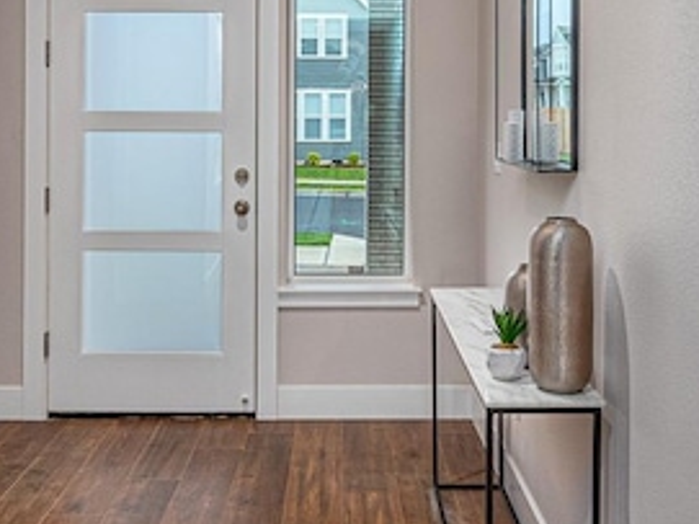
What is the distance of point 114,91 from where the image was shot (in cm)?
528

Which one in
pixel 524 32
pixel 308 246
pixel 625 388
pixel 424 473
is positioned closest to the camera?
pixel 625 388

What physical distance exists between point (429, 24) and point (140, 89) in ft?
4.15

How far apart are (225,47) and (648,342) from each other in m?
3.25

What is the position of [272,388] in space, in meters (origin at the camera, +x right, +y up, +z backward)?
(-0.34, -0.54, -5.42)

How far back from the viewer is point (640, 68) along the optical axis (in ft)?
8.18

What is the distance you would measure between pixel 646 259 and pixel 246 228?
3073 mm

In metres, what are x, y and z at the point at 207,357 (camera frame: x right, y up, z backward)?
(-0.61, -0.41, -5.39)

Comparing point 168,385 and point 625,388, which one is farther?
point 168,385

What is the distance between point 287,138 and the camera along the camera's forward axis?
542cm

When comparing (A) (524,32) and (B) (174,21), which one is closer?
(A) (524,32)

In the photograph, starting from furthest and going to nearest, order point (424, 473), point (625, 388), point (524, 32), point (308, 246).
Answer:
point (308, 246), point (424, 473), point (524, 32), point (625, 388)

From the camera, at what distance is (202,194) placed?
534 centimetres

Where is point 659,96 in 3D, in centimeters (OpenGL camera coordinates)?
(57, 31, -235)

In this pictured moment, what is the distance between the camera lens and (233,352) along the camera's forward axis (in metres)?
5.39

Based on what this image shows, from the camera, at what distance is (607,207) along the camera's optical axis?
2.80 m

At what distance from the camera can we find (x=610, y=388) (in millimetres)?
2736

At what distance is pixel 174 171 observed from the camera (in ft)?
17.5

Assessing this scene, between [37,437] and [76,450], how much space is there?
285 mm

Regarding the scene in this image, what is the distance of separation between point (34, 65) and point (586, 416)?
3.13 meters

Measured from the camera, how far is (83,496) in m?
4.21

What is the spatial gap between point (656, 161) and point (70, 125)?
3.41 m

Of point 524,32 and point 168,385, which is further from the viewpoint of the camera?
point 168,385
